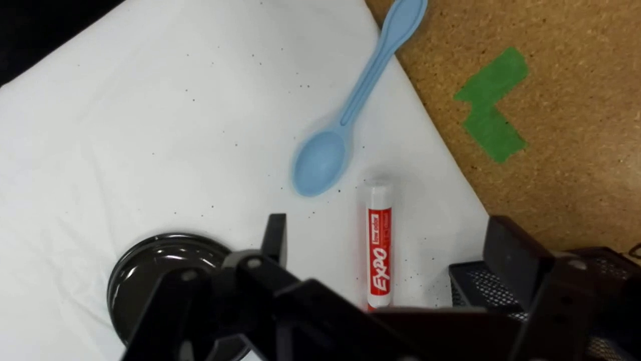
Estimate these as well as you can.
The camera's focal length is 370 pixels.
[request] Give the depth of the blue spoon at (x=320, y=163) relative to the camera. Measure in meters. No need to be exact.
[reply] 0.25
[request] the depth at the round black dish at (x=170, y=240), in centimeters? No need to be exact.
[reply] 27
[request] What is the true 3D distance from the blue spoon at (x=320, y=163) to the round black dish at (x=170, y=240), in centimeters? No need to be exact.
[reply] 13
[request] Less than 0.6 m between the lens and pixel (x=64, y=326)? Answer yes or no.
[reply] yes
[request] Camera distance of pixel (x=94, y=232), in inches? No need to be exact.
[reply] 11
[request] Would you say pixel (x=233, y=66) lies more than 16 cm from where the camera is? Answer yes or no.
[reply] yes
